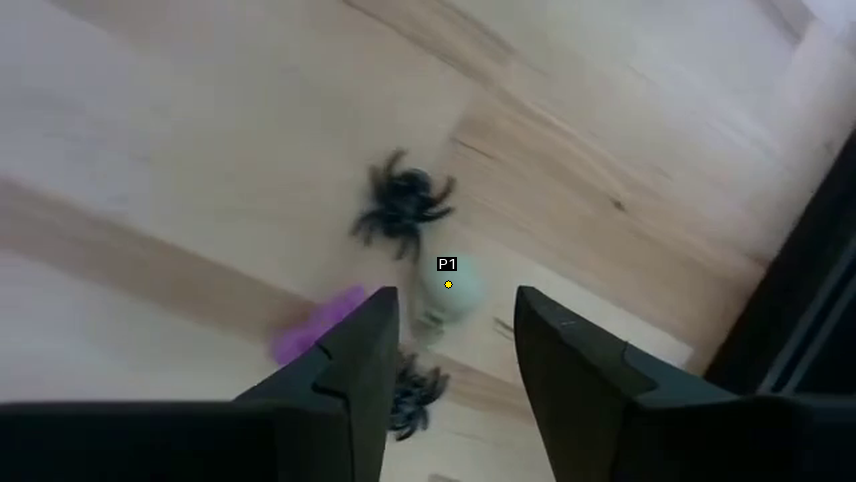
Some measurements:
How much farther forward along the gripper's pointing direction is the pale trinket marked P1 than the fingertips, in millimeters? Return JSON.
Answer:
{"answer_mm": 37}
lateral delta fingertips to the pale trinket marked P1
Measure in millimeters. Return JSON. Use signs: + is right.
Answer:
{"right_mm": -2}
